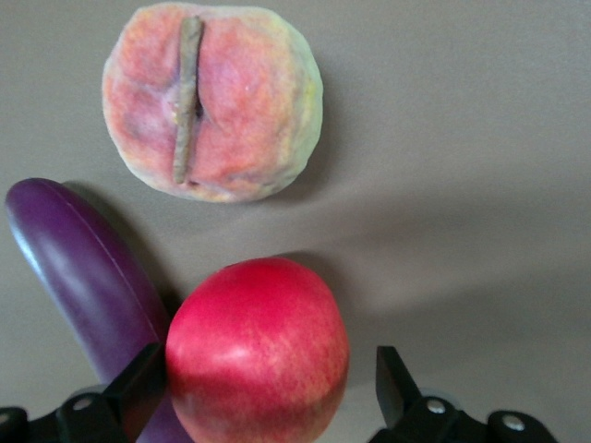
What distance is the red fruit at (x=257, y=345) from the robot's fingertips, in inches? 1.7 inches
